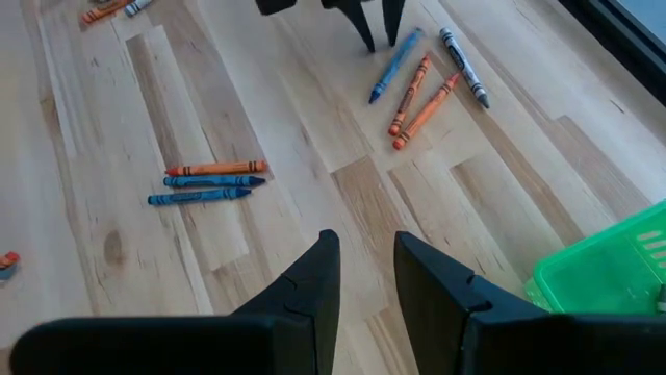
**Using top-left origin pixel coordinates, which of the orange crayon at x=431, y=107 or the blue crayon at x=412, y=40 has the minimum vertical coordinate?**
the blue crayon

**Suppose the photo fades out column by column, beginning on the right. Is the green basket at x=602, y=277 gone before the middle of the picture?**
yes

**If you push the grey crayon at x=461, y=60 sideways from its left side, as seen from the camera, does it move toward the gripper or away from the gripper?**
away from the gripper

